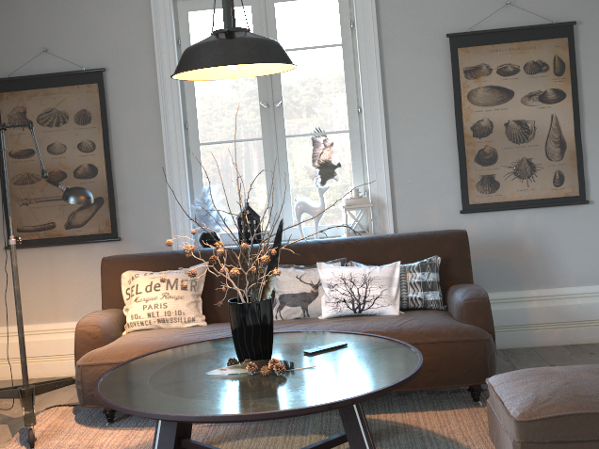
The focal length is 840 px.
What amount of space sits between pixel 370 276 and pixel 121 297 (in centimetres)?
147

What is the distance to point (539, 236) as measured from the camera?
5353 millimetres

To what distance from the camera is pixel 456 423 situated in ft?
13.1

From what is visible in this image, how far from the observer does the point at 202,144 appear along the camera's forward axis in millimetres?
5446

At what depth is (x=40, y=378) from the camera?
217 inches

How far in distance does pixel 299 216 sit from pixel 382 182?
1.91 ft

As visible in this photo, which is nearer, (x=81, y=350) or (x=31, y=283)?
(x=81, y=350)

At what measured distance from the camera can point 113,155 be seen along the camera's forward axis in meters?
5.44

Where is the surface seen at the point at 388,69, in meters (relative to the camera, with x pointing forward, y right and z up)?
(5.31, 0.57, 0.99)

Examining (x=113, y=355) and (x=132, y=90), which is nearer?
(x=113, y=355)

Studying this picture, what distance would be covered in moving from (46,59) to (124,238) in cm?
129

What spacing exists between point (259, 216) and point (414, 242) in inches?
41.1

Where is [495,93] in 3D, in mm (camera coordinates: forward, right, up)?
(5254, 1225, 820)

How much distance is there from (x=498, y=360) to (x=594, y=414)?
2.32m

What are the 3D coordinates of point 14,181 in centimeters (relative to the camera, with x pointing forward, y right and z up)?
(544, -189, 29)

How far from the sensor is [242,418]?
2722mm

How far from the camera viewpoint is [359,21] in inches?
208

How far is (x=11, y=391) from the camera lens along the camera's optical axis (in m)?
4.46

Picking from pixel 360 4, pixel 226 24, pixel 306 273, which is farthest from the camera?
pixel 360 4

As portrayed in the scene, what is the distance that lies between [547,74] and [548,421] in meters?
2.99

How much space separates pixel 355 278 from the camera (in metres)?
4.51

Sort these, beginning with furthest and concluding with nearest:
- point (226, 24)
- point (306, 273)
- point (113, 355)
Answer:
point (306, 273) → point (113, 355) → point (226, 24)

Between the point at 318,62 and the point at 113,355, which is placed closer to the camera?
the point at 113,355
